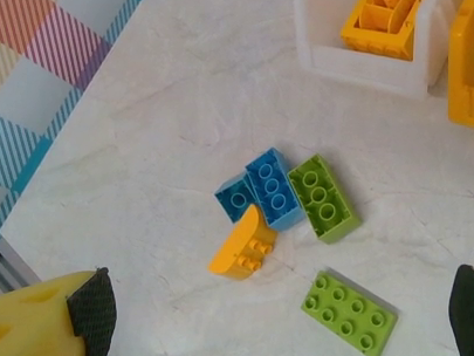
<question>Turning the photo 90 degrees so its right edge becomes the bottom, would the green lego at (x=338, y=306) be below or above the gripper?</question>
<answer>Below</answer>
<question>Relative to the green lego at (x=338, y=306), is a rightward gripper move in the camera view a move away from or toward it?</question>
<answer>Toward</answer>
